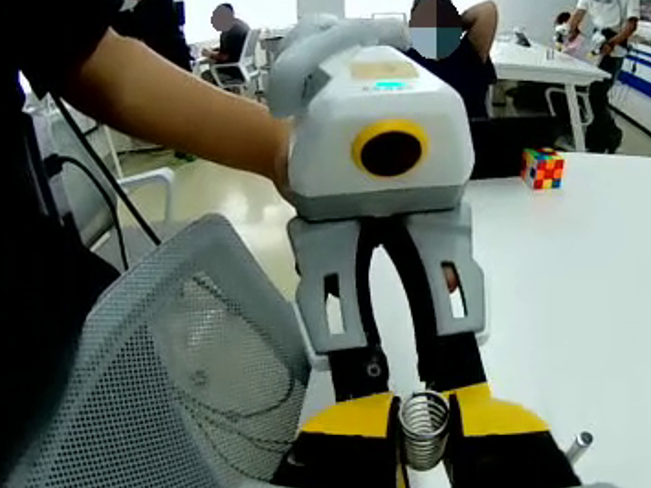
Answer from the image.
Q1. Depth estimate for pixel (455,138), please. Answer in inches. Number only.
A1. 5.3

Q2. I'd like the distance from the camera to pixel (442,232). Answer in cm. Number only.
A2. 16.7

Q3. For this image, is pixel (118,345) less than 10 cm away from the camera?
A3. No.

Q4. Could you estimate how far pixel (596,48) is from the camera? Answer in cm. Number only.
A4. 176.9

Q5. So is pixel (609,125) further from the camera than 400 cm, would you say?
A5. No.

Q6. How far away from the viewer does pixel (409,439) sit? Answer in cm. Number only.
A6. 10.5

